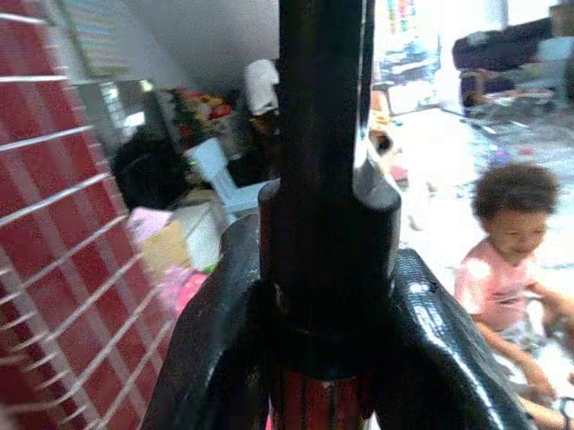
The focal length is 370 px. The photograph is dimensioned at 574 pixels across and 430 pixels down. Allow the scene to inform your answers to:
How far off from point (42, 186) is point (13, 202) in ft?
0.11

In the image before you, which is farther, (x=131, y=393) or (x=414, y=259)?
(x=131, y=393)

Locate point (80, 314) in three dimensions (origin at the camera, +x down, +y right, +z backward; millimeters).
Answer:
(95, -196, -339)

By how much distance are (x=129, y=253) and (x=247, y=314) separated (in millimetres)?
415

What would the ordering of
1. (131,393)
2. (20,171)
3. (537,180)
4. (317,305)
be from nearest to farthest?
(317,305), (20,171), (131,393), (537,180)

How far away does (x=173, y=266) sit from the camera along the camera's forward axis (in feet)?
2.71

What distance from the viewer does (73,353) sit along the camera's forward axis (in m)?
0.32

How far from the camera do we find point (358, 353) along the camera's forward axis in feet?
0.21

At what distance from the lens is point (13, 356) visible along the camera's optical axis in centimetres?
28.4

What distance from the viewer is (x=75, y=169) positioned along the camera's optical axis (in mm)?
365

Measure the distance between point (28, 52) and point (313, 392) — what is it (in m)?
0.40

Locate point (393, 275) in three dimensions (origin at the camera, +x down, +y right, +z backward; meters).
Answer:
(0.011, 0.018, -0.063)

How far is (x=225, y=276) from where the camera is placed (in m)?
0.07

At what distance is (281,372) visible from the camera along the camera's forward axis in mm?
68

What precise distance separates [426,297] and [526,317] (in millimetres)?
1272

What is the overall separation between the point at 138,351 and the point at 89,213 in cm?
16.7

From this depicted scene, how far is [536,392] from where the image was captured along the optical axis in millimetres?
886

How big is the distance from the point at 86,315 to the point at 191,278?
0.45 metres

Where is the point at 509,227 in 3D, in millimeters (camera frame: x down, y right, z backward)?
(37, 543, -898)

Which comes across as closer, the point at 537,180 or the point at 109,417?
the point at 109,417

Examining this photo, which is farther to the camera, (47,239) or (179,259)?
(179,259)

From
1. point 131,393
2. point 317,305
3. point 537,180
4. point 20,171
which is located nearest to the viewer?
point 317,305

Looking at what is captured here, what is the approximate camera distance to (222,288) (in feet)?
0.21
